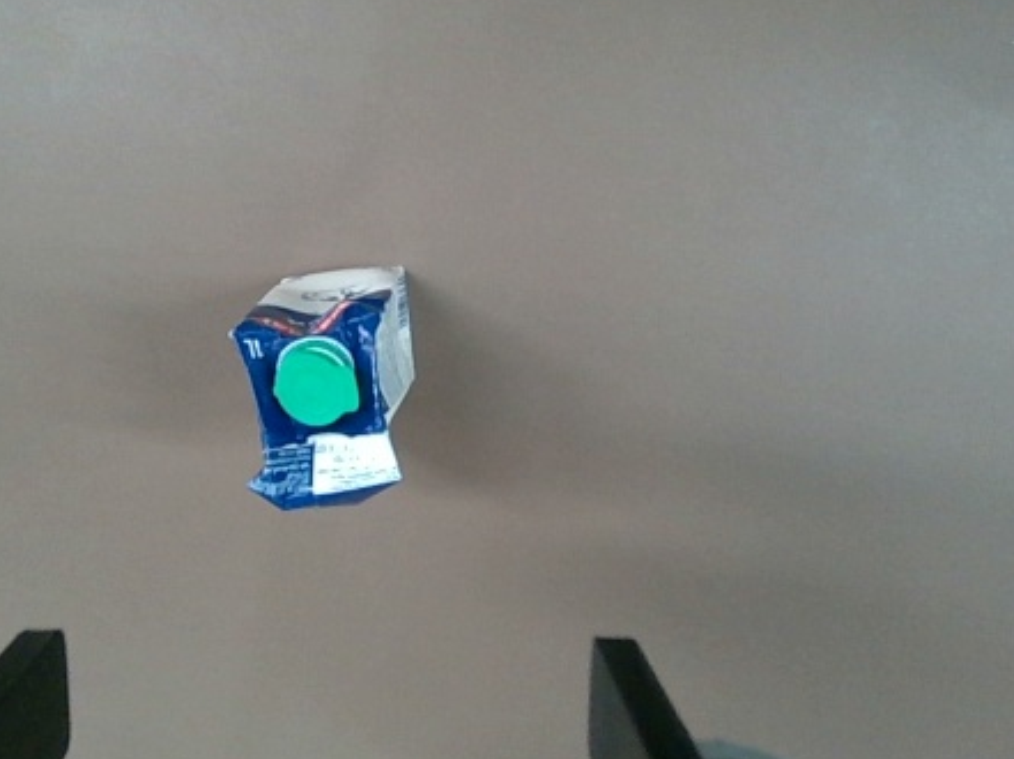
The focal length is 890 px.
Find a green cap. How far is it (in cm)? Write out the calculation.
Position in the image: (316, 387)
Edge pixels: (316, 336), (316, 426)
Span in pixels = 426 - 336 = 90 px
Physical span ≈ 3.5 cm
Depth = focal length · physical span / span in pixels = 890 · 3.5 / 90 = 34.6 cm
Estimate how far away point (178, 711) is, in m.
0.586
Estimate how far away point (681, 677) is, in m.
0.562
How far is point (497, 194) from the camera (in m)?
0.521
